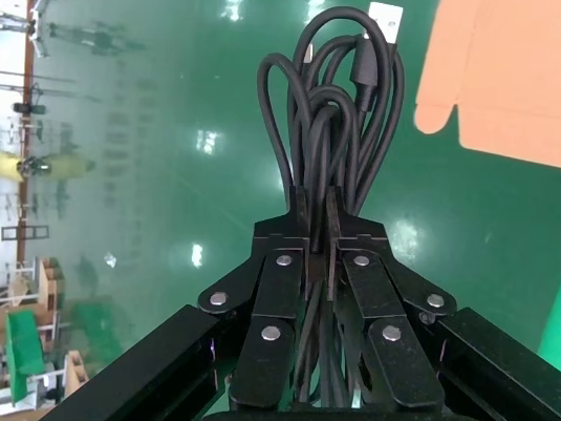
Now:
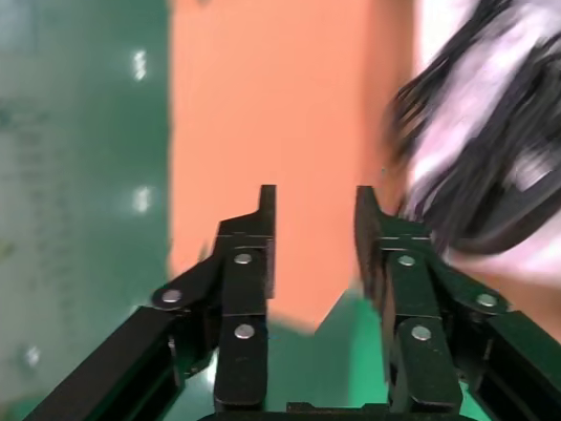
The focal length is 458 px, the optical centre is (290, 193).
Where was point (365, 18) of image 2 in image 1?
out of view
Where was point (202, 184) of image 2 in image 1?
[450, 56]
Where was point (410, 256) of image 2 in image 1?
on the gripper
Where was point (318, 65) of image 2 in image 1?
out of view
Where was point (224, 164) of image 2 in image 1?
[484, 36]
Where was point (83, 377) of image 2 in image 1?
on the gripper
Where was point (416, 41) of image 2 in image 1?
out of view
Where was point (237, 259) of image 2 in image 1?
on the gripper
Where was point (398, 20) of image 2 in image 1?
out of view
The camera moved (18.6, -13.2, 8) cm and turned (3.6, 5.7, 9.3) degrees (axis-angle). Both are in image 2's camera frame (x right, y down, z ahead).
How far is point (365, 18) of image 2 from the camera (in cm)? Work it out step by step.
Same point in image 1: out of view, so can't triangulate
Depth ≈ 31.0 cm
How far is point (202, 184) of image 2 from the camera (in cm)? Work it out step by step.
Same point in image 1: (450, 56)
Lens distortion: small
Corrected for the turn = (450, 56) rotated by (-3.6, -5.7, -9.3) degrees = (378, 71)
Disparity in x = 378 - 202 = 176 px
Pixels from centre = 378 - 290 = 88 px
Depth = (focal length · move right - pixels from centre · move ahead) / disparity = (458 · 18.6 - 88 · 8) / 176 = (8518.8 - 704) / 176 = 7814.8 / 176 = 44.4 cm
